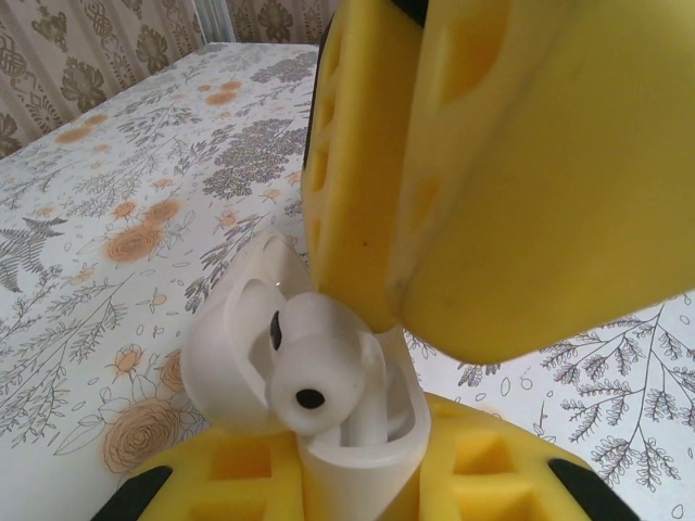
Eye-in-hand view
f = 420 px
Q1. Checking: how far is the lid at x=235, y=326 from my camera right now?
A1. I'd estimate 57 mm.

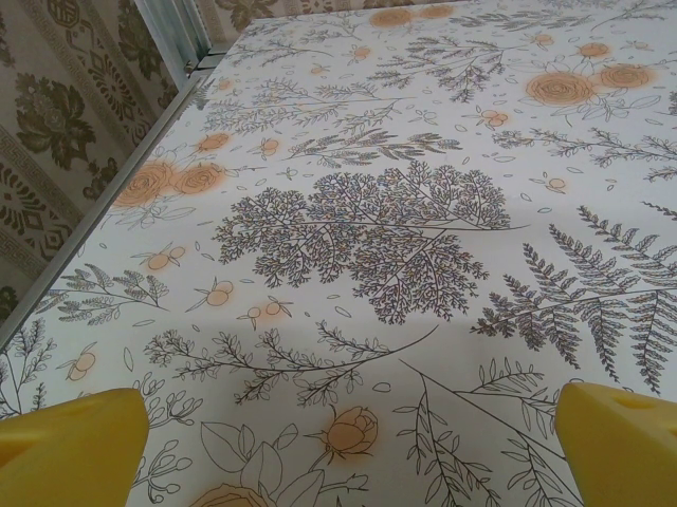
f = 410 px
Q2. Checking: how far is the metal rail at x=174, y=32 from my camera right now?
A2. I'd estimate 426 mm.

